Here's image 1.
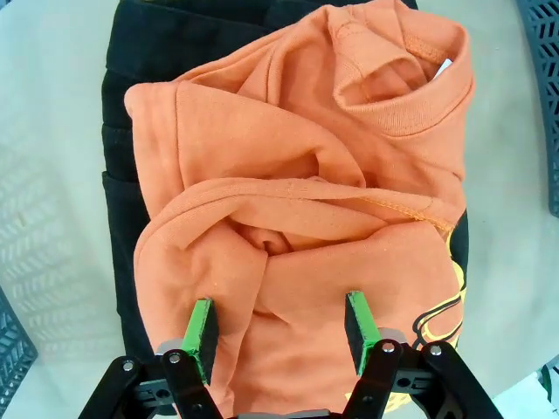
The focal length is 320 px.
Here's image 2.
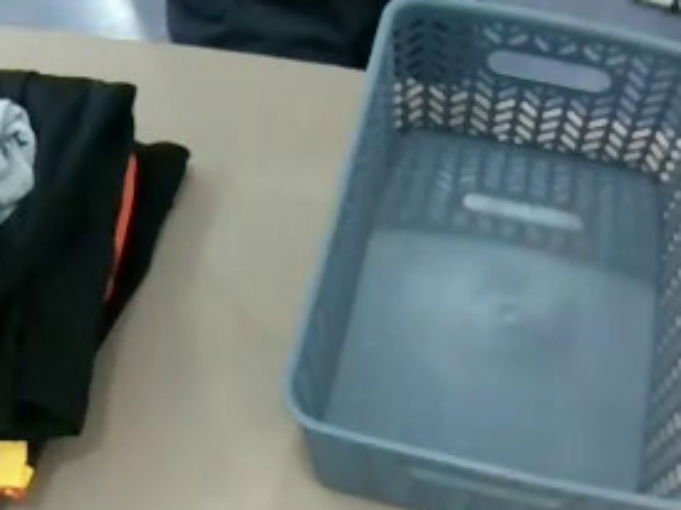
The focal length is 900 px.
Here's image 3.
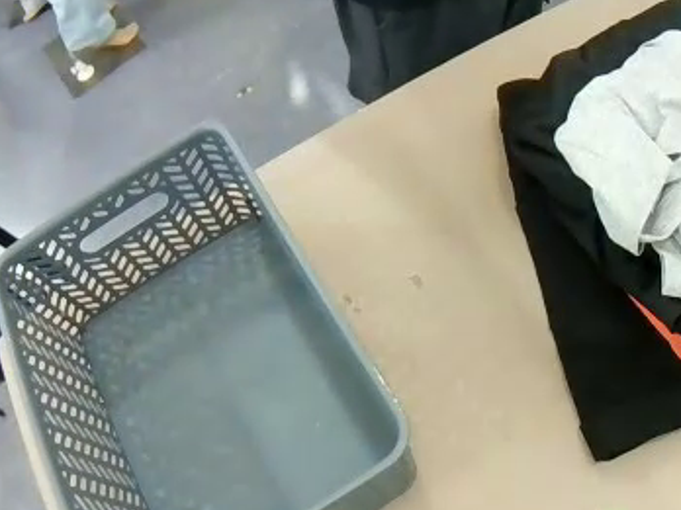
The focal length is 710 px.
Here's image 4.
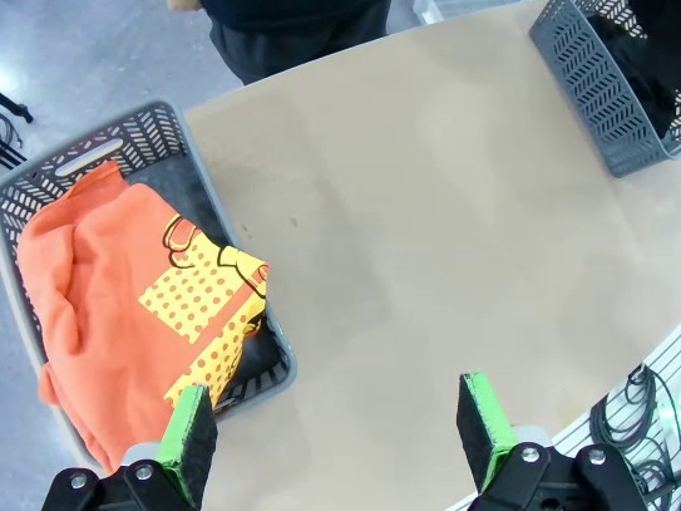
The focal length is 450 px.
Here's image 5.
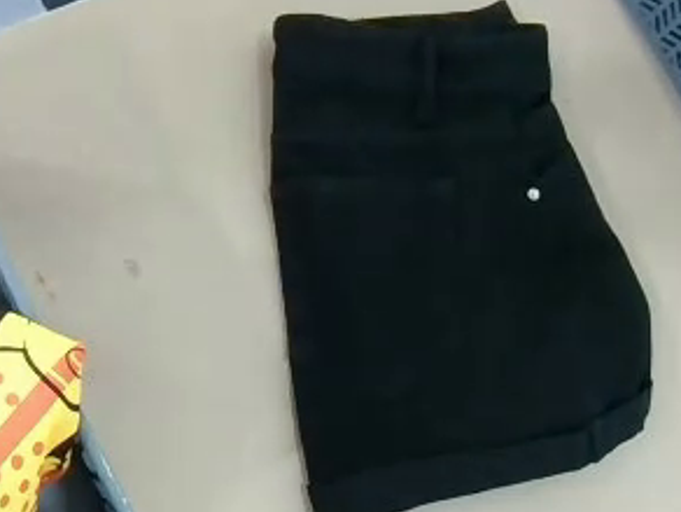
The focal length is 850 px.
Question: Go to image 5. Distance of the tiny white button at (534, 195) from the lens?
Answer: It's about 56.6 cm away.

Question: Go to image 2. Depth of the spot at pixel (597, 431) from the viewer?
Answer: Roughly 55.0 cm.

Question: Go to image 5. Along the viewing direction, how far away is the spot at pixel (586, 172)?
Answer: Somewhere near 62.8 cm.

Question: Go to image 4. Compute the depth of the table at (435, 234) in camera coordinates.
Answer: Looks like 55.1 cm.

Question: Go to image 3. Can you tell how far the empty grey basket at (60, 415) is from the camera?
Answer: The depth is 49.0 cm.

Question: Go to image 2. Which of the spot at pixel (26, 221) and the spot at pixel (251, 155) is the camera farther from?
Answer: I think the spot at pixel (251, 155).

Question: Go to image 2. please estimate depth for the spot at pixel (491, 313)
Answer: Its depth is about 59.2 cm.

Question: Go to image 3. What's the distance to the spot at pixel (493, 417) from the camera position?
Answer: 50.6 cm.

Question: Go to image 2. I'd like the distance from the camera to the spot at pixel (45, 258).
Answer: It's about 51.1 cm away.

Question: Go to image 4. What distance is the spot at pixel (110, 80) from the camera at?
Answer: It's roughly 140.7 cm from the lens.

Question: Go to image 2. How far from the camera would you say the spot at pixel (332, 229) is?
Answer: Depth: 48.2 cm.

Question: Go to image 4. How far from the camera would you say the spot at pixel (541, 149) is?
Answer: That's 59.4 cm.

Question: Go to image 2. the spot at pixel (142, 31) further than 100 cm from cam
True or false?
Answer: true

